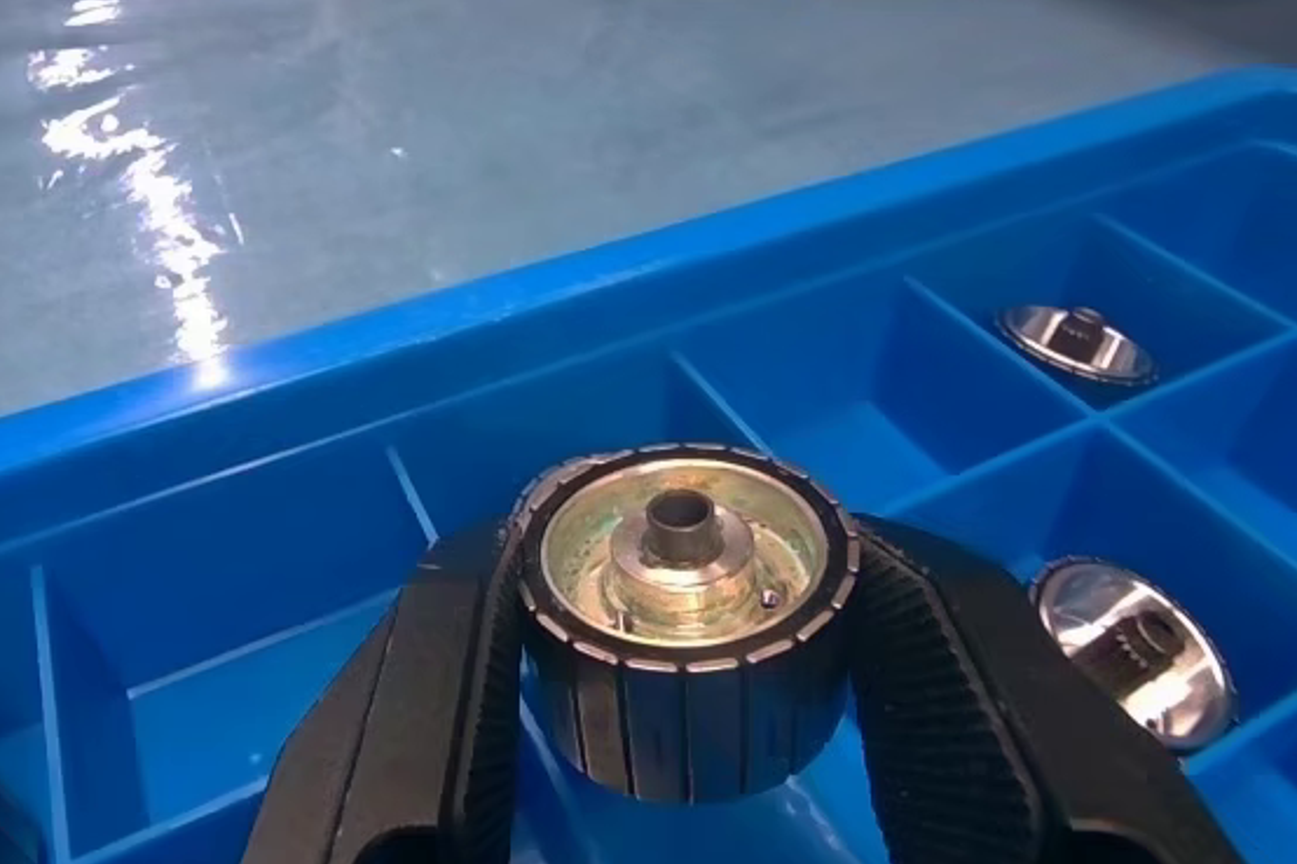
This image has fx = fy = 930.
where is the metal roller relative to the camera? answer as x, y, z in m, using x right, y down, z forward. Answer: 0.011, 0.012, 0.086
